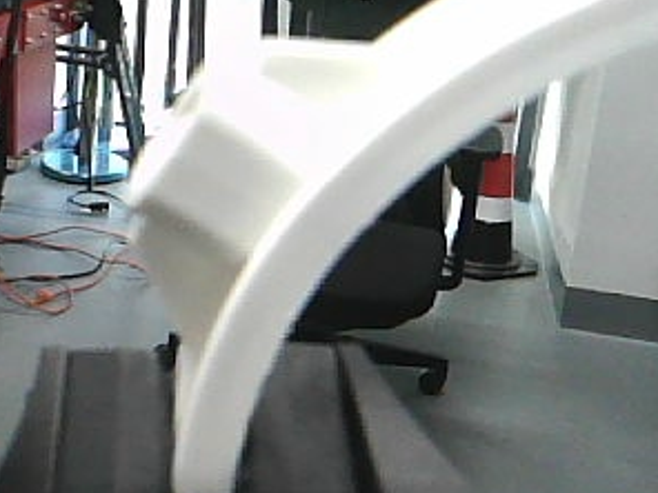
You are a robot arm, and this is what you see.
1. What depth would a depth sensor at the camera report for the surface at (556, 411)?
2.48 m
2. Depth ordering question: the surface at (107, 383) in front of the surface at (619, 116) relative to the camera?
yes
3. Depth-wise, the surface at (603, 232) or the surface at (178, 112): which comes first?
the surface at (178, 112)
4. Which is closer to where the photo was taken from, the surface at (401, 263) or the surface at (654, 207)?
the surface at (401, 263)
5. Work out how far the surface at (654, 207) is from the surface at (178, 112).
2.74 m
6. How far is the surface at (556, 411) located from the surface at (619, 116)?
0.71 m
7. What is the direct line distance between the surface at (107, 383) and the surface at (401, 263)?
2.02 m
